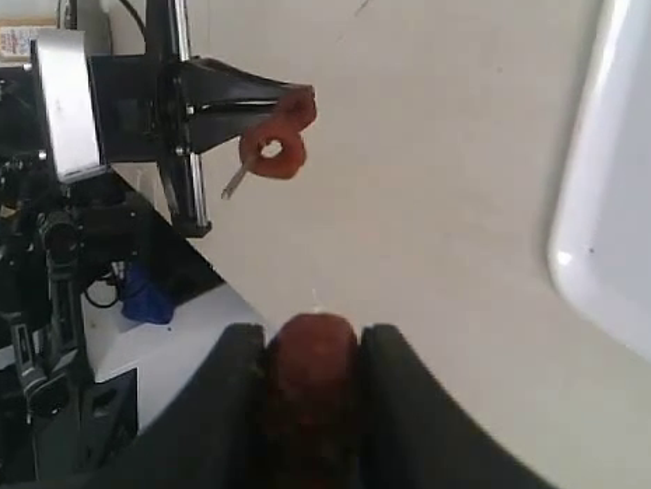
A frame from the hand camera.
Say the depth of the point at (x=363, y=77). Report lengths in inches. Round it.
21 in
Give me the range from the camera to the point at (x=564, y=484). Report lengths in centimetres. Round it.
42 cm
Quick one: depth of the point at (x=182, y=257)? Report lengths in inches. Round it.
52 in
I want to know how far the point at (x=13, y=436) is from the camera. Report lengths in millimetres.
1812 mm
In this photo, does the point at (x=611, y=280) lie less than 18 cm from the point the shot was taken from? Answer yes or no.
No
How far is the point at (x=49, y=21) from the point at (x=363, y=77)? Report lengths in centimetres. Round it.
116 cm
